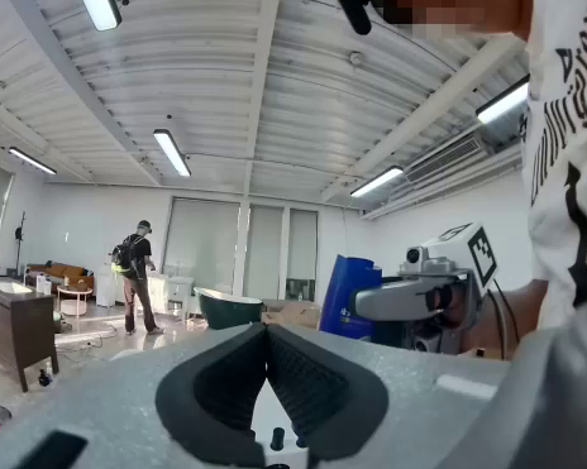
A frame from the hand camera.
Looking through the camera, the hall at column 135, row 271 is about 2.06 meters away.
Looking through the camera, the spot at pixel column 180, row 199 is about 3.87 meters away.
Looking through the camera, the spot at pixel column 277, row 116 is about 2.08 meters away.
Looking through the camera, the spot at pixel column 213, row 223 is about 4.02 meters away.
Looking through the camera, the spot at pixel column 371, row 73 is about 1.44 meters away.
